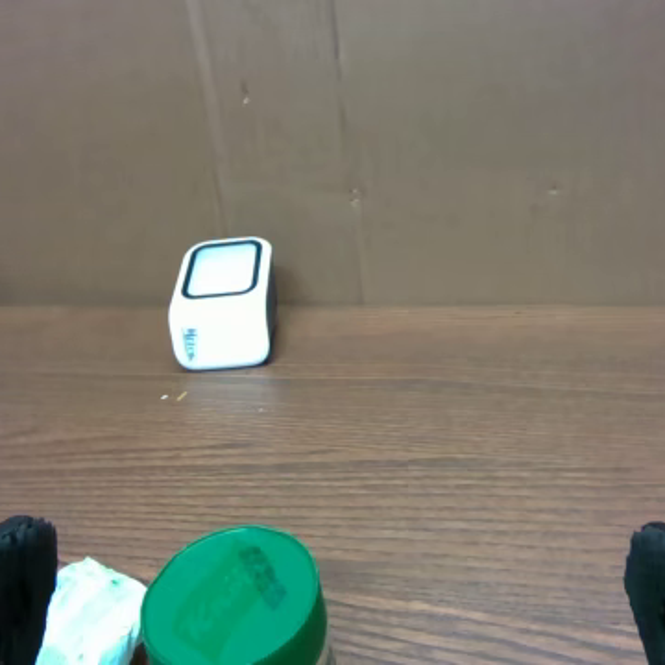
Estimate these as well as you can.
Q: From the tips of the fingers, how far is it to the jar @ (231, 610)? Use cm.
A: Looks like 13.9 centimeters.
